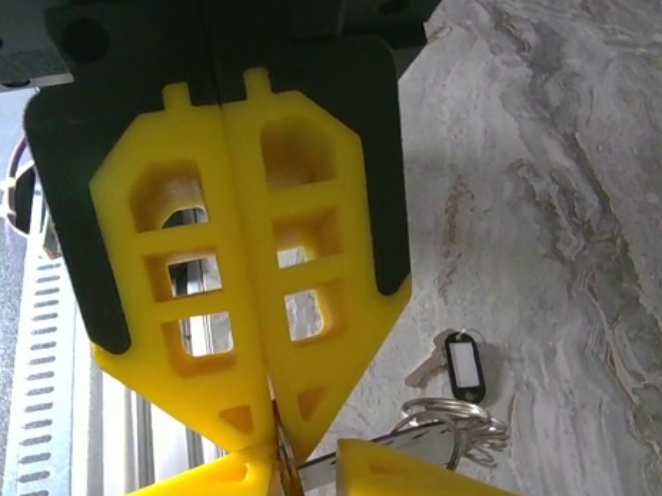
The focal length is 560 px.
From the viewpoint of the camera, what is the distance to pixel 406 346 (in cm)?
37.8

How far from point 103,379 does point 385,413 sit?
185 mm

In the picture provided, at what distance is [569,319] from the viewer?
0.394 m

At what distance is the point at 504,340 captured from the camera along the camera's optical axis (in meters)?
0.383

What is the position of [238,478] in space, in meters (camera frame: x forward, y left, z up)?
(0.078, 0.013, -0.033)

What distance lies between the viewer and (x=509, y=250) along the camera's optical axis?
0.427m

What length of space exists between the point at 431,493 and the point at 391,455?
0.013 m

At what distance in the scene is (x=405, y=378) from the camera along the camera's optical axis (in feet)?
1.197

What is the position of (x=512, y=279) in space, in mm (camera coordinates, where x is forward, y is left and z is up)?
(412, -131, -23)

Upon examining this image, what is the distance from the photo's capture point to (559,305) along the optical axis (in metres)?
0.401

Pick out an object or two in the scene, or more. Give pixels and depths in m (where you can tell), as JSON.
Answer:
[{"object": "silvery keyring", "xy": [290, 479]}, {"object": "key", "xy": [456, 365], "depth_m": 0.368}]

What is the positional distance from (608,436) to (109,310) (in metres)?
0.353

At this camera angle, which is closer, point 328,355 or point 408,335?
point 328,355

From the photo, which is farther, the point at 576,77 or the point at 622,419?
the point at 576,77

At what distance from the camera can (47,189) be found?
73 millimetres

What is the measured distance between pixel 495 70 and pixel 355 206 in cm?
52.0

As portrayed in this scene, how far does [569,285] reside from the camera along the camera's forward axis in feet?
1.347

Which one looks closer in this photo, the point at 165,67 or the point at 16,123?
the point at 165,67
